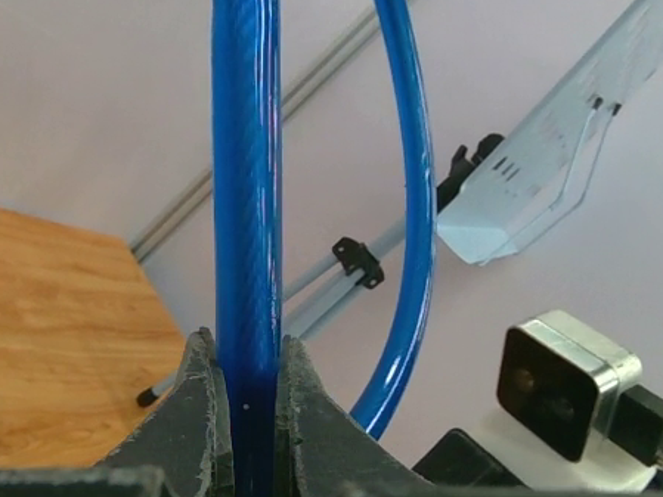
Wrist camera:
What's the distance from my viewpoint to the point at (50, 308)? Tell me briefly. It's roughly 72.7 centimetres from the lens.
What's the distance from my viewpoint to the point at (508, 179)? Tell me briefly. It's roughly 49.9 centimetres from the lens.
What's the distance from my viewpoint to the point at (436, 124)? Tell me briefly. It's roughly 88.9 centimetres from the lens.
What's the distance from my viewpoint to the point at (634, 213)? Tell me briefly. It's roughly 78.1 centimetres from the lens.
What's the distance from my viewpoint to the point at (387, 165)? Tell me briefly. It's roughly 91.1 centimetres from the lens.
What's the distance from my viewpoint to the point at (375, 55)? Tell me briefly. It's roughly 94.1 centimetres from the lens.
